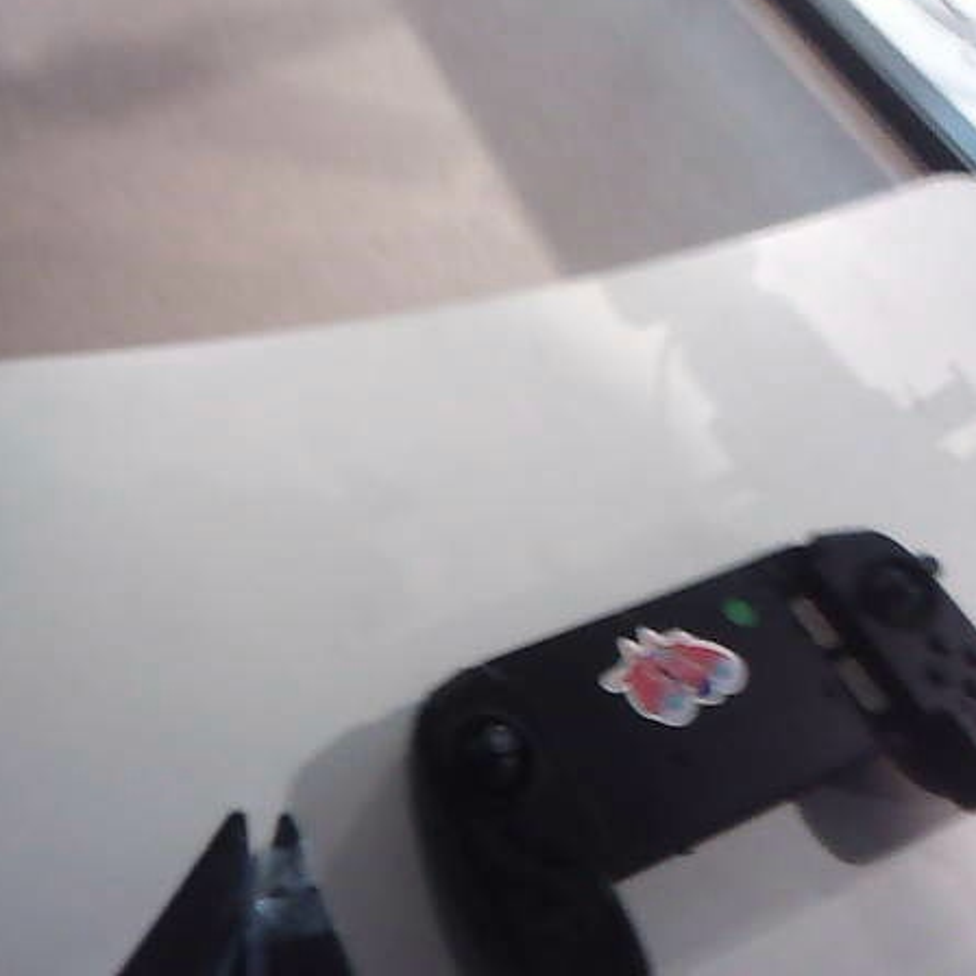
Teleop check — nudging the hand 500 mm forward, would it still be short of the reddish sticker?

No

The reddish sticker is on the left or the right of the end effector? Tell me briefly.

Right!

